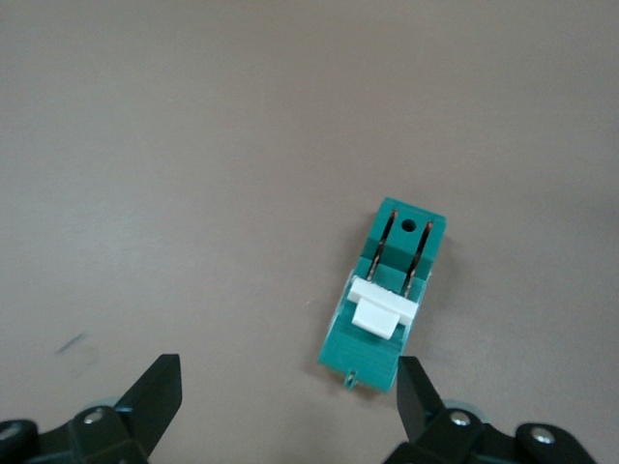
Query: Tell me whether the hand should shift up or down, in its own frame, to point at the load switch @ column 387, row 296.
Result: up
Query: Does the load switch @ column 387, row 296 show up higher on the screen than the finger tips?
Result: yes
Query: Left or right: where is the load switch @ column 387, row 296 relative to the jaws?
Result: right
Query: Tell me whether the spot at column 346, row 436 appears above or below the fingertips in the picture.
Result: below
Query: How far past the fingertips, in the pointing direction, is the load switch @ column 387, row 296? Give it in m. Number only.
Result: 0.044
